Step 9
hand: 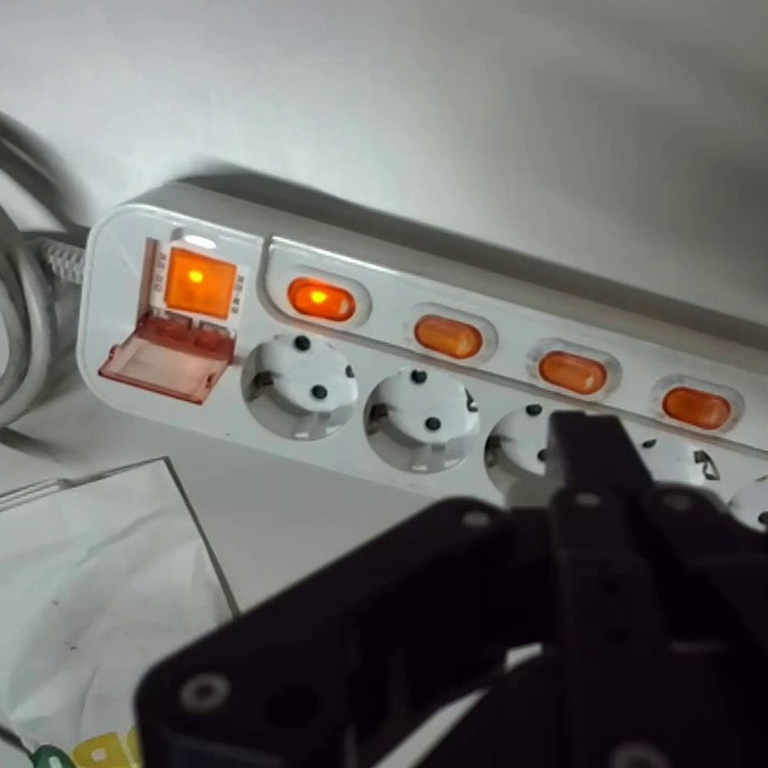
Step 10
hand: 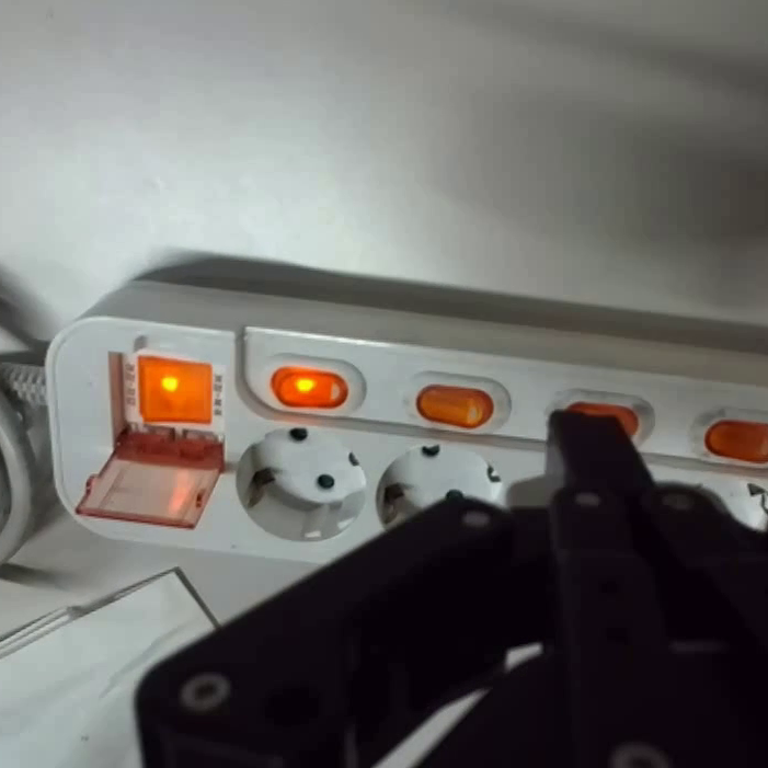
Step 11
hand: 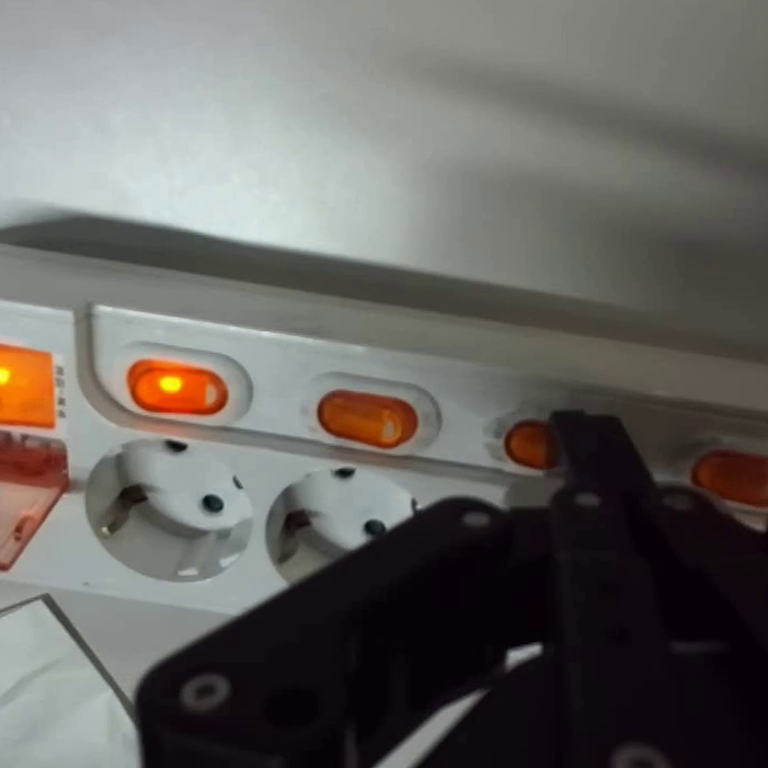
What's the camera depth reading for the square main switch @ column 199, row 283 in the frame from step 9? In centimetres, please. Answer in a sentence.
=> The distance from the camera to the square main switch @ column 199, row 283 in the frame from step 9 comes out to 25.9 cm.
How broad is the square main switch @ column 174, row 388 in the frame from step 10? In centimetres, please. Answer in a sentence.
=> The width of the square main switch @ column 174, row 388 in the frame from step 10 is 2.2 cm.
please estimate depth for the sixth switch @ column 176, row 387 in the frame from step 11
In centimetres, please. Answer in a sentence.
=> Relative to the camera, the sixth switch @ column 176, row 387 in the frame from step 11 sits at a depth of 17.7 cm.
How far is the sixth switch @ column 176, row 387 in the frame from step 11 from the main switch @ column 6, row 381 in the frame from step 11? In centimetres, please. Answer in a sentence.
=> The distance from the sixth switch @ column 176, row 387 in the frame from step 11 to the main switch @ column 6, row 381 in the frame from step 11 is 3.9 cm.
